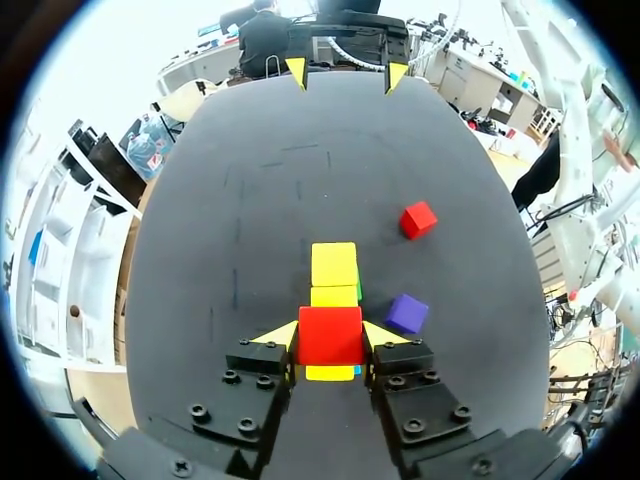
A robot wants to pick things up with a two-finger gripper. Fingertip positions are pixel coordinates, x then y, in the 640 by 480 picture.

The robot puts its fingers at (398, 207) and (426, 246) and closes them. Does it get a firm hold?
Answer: Yes

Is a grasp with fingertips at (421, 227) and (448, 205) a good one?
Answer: No

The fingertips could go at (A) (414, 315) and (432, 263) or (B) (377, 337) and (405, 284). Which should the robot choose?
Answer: B

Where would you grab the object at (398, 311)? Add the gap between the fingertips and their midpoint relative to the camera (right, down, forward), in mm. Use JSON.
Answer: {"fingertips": [[380, 304], [423, 326]], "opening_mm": 55, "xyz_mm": [77, 75, 204]}

